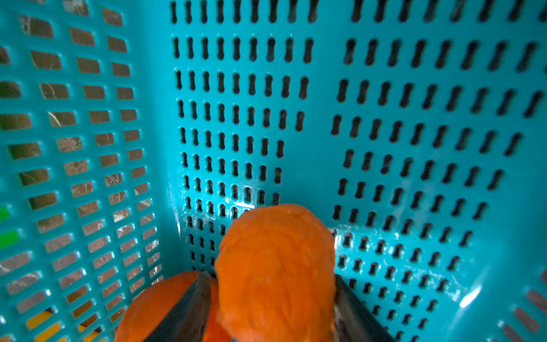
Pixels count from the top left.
Prompt: remaining end effector advance to the teal basket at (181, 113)?
Response: I'd say 2.2 inches.

Prompt: Am I, at my fingertips, closer than 2.6 inches to the bright orange at (274, 266)? Reply YES or NO.
Response: YES.

Prompt: How far do I need to slide sideways to line up with the teal basket?
Response: 2.1 inches left, approximately.

